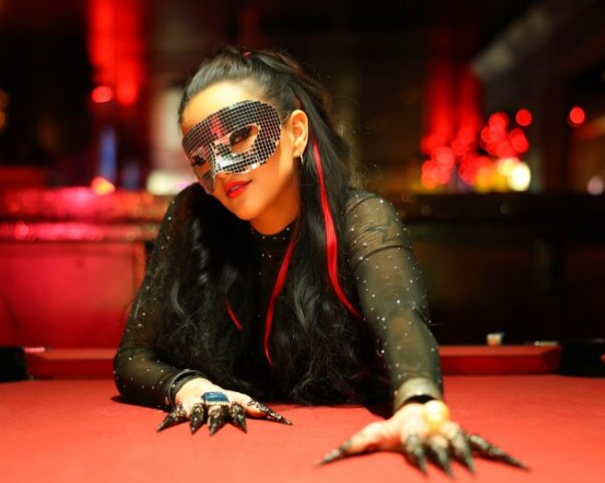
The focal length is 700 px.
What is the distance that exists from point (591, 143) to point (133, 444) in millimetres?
11852

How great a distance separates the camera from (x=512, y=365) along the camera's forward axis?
7.24 feet

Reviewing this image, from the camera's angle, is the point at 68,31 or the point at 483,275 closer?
the point at 483,275

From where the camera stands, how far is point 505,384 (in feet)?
6.66

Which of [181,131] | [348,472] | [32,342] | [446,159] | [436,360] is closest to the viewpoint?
[348,472]

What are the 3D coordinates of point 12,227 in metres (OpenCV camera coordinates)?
(-1.65, -0.08, 3.99)

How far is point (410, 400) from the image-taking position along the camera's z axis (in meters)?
1.38

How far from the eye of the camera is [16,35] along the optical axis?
8376mm

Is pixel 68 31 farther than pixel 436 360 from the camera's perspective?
Yes

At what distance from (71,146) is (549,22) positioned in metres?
6.15

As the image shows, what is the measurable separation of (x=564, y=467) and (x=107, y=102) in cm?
912

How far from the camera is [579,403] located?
175cm

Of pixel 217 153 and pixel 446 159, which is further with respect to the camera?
pixel 446 159

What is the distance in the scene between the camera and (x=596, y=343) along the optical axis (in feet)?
7.15

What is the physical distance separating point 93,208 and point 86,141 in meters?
5.85

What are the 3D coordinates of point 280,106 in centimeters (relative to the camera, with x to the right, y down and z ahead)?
(-6, -34, 178)

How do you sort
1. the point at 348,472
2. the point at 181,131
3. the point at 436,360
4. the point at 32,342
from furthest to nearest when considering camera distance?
the point at 32,342 → the point at 181,131 → the point at 436,360 → the point at 348,472

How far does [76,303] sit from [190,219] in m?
2.20

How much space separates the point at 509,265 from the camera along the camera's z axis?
4.26m

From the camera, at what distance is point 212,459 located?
1242 millimetres

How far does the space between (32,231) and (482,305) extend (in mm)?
2687

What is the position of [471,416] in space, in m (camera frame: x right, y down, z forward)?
(0.39, 0.40, 1.60)

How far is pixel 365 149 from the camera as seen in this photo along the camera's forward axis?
10.3 metres
